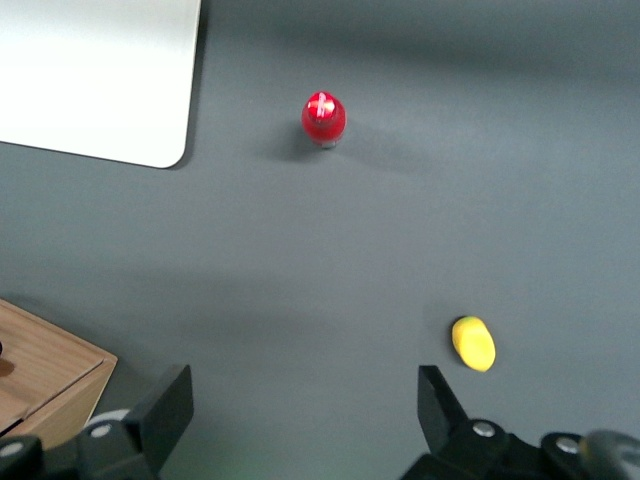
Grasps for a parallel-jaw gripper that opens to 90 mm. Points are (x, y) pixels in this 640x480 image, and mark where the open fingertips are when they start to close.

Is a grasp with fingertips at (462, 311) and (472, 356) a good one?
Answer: No

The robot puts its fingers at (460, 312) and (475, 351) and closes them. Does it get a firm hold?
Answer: No

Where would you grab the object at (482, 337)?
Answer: [[447, 349], [494, 334]]

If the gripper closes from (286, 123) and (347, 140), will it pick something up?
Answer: No

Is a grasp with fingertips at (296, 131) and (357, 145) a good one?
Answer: No

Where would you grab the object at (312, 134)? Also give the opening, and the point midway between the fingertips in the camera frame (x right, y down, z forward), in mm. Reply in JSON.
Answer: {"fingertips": [[295, 121], [349, 117]], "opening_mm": 59, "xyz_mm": [-2, -132, 420]}

